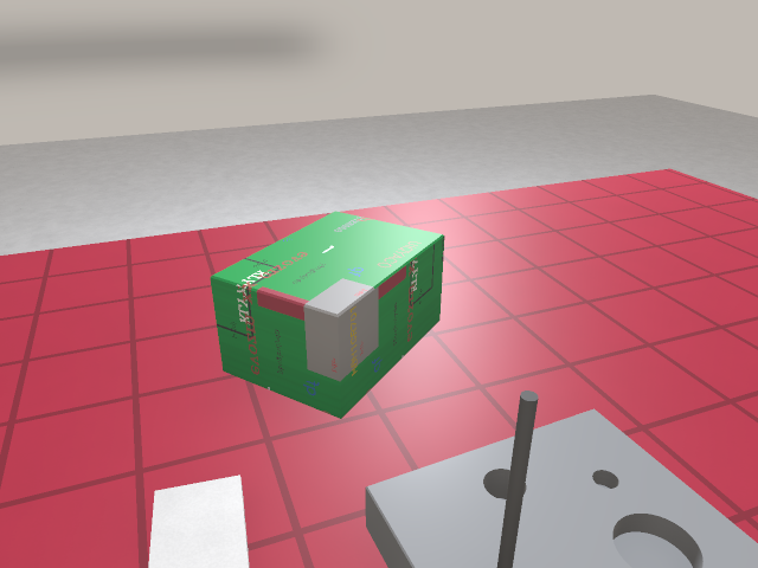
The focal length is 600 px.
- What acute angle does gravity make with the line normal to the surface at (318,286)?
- 0°
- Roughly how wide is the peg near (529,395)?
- 0.4 cm
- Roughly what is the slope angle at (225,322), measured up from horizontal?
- 90°
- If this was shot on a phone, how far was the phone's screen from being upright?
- 27°
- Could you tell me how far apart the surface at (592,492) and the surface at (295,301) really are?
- 12.7 cm
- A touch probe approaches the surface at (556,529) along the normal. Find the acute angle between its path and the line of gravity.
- 0°
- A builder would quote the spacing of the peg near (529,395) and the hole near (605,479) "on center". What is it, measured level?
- 5.4 cm
